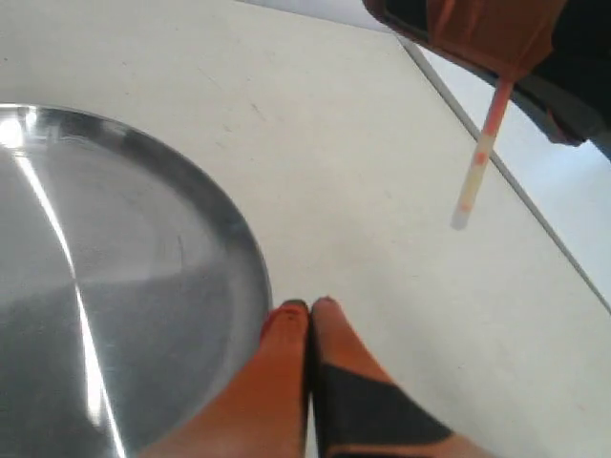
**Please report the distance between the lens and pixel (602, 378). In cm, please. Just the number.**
57.9

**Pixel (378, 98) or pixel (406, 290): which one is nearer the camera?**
pixel (406, 290)

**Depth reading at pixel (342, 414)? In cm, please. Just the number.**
6.9

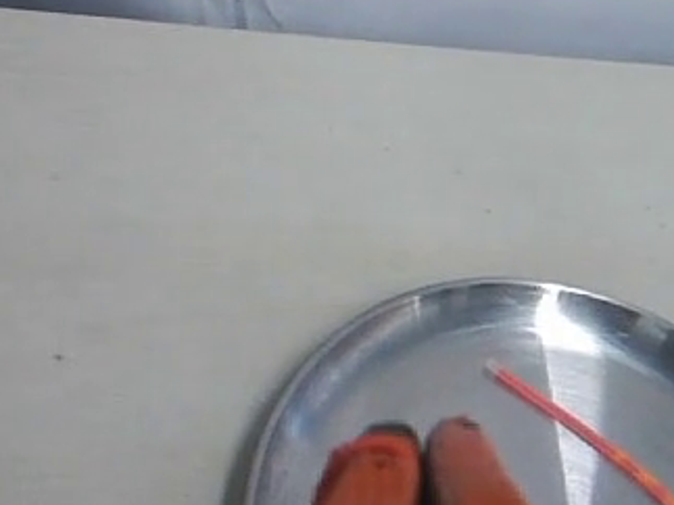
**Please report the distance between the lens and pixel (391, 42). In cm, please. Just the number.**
60.9

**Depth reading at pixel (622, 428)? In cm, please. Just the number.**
44.2

